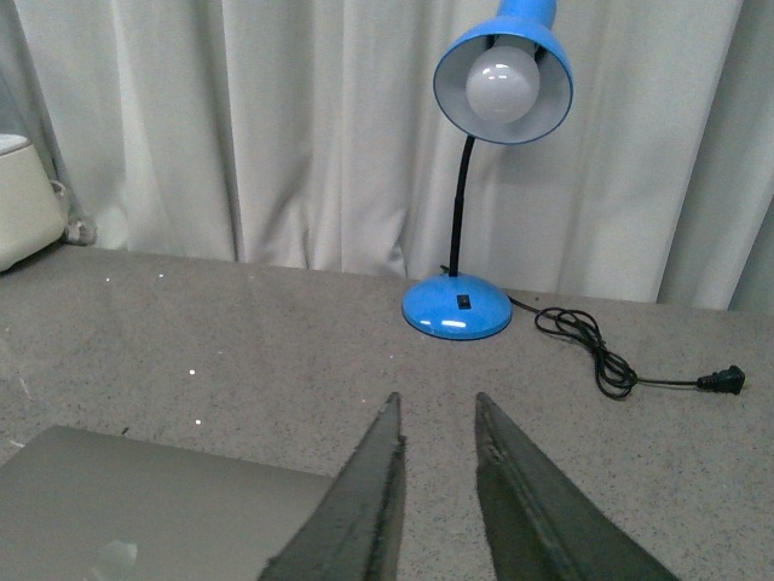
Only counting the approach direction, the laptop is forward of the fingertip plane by 0.164 m.
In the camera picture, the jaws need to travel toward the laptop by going down.
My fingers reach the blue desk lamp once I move 0.084 m right, 0.029 m up and 0.346 m forward.
